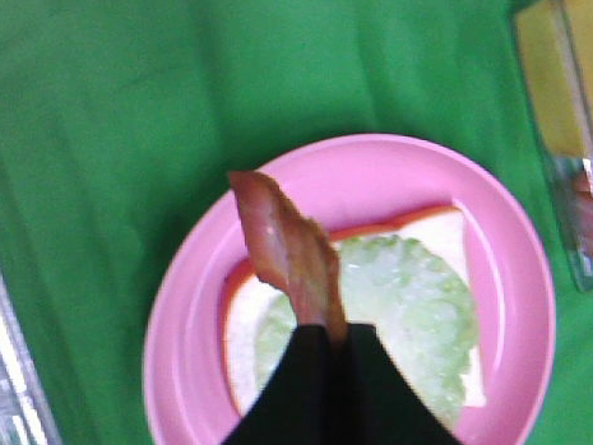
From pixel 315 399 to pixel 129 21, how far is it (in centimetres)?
24.8

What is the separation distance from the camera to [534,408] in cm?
33.4

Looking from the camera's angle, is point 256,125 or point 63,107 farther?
point 256,125

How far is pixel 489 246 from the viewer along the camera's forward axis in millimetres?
333

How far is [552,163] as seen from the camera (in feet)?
1.162

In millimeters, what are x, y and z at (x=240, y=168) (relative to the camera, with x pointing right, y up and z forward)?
(-28, 26, 311)

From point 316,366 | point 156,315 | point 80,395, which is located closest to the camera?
point 316,366

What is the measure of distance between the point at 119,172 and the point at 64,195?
2.6cm

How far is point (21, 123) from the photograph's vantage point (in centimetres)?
28.4

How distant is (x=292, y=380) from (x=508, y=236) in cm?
25.9

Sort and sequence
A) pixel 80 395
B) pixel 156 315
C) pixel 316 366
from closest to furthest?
pixel 316 366, pixel 156 315, pixel 80 395

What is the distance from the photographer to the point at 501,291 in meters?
0.339

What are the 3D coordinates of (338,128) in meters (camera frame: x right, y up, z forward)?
(0.022, 0.049, 0.324)

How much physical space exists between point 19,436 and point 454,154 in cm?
23.8

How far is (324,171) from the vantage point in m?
0.307

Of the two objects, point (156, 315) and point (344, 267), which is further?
point (344, 267)

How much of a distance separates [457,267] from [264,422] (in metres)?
0.252

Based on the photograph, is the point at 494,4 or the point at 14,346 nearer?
the point at 14,346

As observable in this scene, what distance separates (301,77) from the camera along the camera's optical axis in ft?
1.040

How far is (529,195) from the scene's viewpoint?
14.15 inches

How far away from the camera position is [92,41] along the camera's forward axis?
0.290 meters

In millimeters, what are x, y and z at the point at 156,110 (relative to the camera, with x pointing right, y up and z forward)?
(-66, 53, 299)

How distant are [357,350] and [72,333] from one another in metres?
0.223
